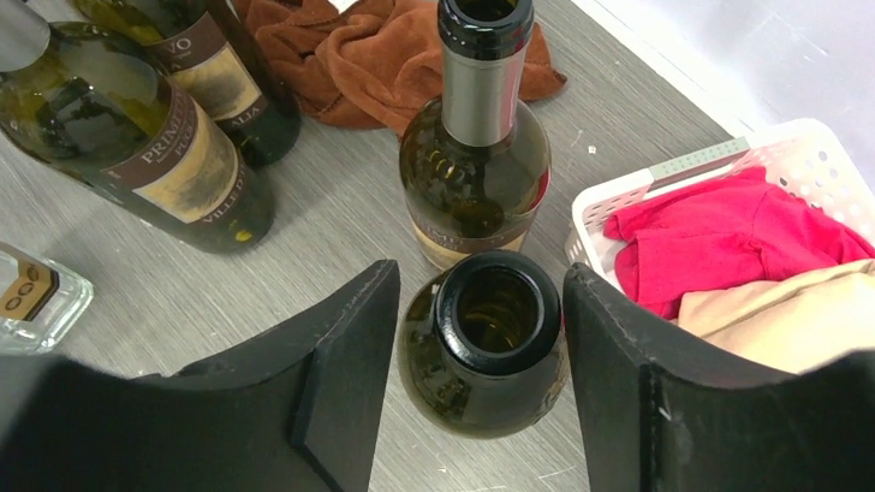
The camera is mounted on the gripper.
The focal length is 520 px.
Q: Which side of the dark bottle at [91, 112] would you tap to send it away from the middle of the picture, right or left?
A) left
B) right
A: B)
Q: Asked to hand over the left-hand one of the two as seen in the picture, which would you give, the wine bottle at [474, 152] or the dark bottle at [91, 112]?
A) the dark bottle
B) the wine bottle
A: A)
